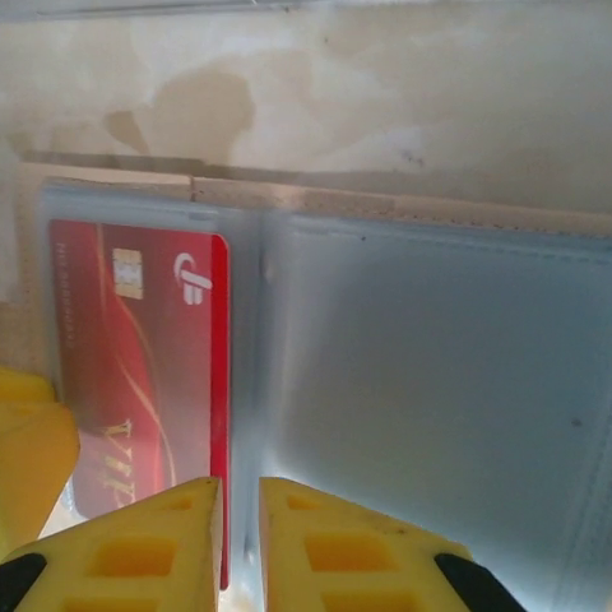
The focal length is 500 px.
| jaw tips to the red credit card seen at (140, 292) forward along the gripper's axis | 37mm |
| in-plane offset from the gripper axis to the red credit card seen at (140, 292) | 23mm to the left and 26mm up |
